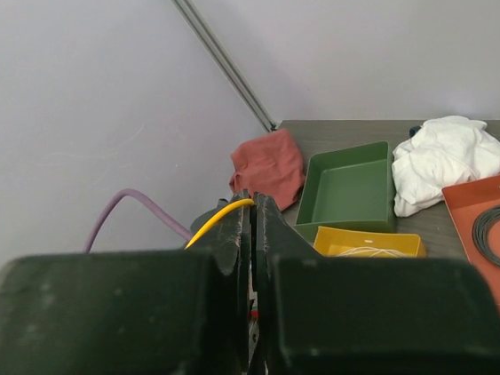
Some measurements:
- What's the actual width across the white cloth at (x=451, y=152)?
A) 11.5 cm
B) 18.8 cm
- B
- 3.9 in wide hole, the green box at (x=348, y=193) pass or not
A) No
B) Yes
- A
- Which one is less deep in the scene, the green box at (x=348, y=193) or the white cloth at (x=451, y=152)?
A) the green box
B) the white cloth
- B
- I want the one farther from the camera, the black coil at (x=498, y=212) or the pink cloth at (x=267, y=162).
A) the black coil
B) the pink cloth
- B
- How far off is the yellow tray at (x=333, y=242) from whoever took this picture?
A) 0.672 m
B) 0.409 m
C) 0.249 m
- A
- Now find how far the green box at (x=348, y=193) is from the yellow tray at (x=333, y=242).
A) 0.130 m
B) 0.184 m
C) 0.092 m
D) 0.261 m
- A
